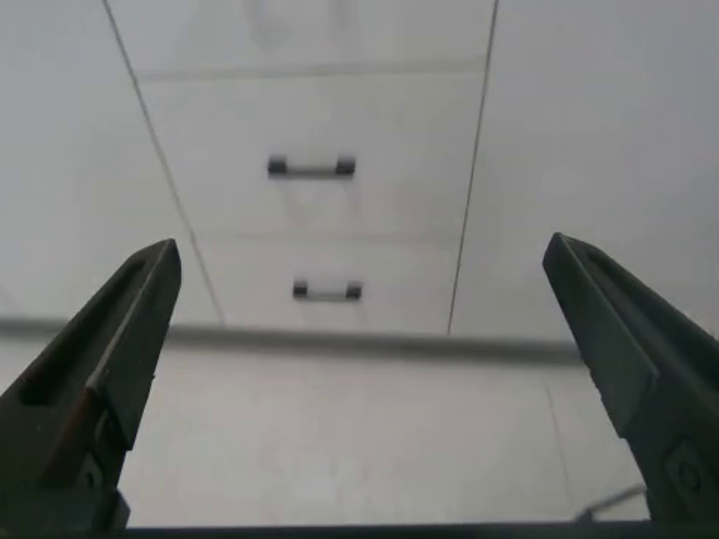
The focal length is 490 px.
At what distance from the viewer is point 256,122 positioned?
1.773 ft

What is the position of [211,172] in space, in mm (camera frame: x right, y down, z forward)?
(-183, -120, 593)

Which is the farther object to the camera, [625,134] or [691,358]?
[625,134]

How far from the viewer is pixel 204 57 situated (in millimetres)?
493

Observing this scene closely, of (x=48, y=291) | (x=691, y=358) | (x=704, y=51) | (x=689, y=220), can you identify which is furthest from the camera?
(x=48, y=291)

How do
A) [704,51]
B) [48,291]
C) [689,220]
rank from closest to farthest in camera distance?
[704,51], [689,220], [48,291]

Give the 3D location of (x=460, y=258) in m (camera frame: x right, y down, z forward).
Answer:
(0.133, -0.015, 0.666)

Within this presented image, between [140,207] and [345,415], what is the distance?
45.3 centimetres

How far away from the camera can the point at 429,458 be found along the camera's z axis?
0.75m

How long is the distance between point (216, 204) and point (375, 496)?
0.48m

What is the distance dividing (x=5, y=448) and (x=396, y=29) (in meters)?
0.48

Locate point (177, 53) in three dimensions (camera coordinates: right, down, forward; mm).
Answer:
(-188, -223, 491)

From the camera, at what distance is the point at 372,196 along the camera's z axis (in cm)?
60.4

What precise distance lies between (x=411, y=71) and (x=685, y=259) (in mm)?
434

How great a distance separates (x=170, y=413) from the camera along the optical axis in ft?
2.63

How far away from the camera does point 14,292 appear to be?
0.80 m

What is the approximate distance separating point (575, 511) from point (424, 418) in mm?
245

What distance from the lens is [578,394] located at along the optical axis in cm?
82.5

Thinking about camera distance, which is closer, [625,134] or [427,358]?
[625,134]

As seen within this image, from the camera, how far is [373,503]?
708mm

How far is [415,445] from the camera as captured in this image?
30.23 inches

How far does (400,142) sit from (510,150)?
0.394 feet

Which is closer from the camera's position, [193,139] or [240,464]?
[193,139]
